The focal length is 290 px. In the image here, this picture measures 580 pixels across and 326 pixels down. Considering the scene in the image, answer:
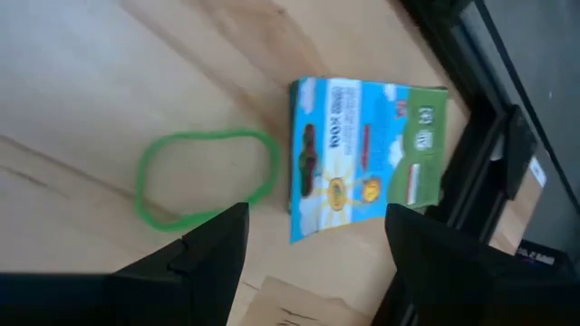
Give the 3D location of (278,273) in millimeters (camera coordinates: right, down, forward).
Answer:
(-6, 62, 167)

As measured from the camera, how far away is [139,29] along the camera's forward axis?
0.114 m

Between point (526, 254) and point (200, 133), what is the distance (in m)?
2.040

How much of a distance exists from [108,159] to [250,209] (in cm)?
6.7

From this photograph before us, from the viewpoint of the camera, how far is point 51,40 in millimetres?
101

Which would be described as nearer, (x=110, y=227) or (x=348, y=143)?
(x=110, y=227)

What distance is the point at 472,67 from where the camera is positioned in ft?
0.700

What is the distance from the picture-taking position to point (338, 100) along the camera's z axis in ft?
0.463

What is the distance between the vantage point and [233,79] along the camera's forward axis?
5.36 inches

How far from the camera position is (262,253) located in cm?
15.9

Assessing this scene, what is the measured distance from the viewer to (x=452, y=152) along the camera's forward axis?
0.792 ft

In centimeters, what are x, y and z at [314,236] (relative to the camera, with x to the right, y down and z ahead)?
(1.4, 4.3, 17.6)

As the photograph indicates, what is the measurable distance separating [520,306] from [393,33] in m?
0.173

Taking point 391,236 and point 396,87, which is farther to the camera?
point 396,87

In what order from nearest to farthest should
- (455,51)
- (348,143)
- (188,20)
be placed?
(188,20)
(348,143)
(455,51)

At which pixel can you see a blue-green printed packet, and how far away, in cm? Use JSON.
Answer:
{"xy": [368, 155], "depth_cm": 15.9}

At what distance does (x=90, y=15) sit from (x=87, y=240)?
0.277 feet

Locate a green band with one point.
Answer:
(204, 177)

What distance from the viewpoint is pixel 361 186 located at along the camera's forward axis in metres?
0.159
